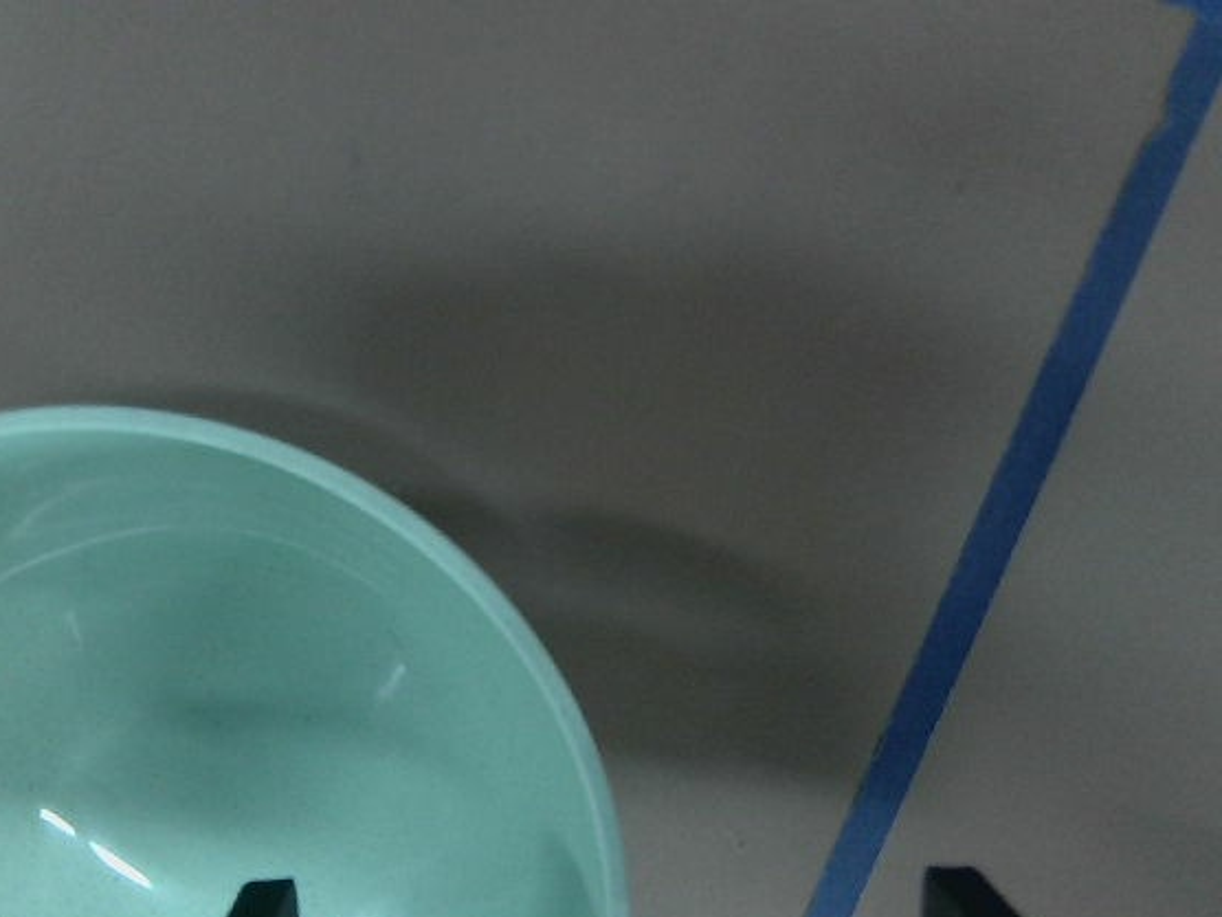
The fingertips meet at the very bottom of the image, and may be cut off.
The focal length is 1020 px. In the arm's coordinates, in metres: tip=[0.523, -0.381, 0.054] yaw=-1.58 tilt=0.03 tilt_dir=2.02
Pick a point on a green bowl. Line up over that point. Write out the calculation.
Green bowl: pixel (146, 748)
Going straight down, the gripper lands at: (603, 897)
Gap right in the picture: about -0.089 m
Gap up in the picture: about 0.010 m
Picture right, in the arm's axes = (cos(yaw), sin(yaw)) = (cos(-1.58), sin(-1.58)) = (-0.009, -1.000)
Picture up, in the arm's axes = (-sin(yaw), cos(yaw)) = (1.000, -0.009)
Move = gap right * picture right + gap up * picture up = -0.089 * (-0.009, -1.000) + 0.010 * (1.000, -0.009) = (0.011, 0.089) m
New position = tip + move = (0.523, -0.381) + (0.011, 0.089) = (0.534, -0.292) m
Distance to move = sqrt(0.011^2 + 0.089^2) = 0.090 m
Lined up before the move (within 0.02 m)? 0.090 >= 0.02, so no
